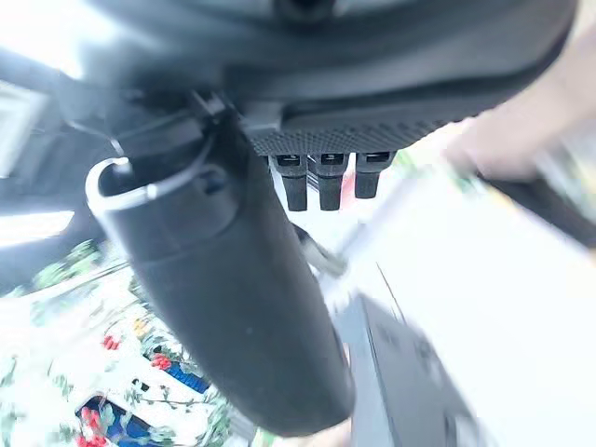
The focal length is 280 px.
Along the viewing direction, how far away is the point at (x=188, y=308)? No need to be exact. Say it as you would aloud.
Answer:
Six centimetres
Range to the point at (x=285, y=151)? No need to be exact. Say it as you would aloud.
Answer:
Eight centimetres
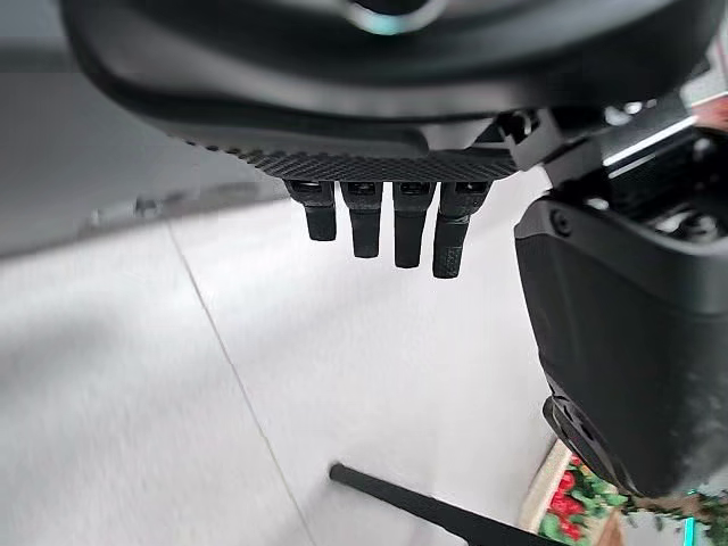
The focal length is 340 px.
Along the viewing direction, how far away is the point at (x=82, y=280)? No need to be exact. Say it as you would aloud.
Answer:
Forty-five centimetres
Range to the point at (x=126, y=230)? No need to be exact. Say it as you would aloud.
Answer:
Forty-seven centimetres
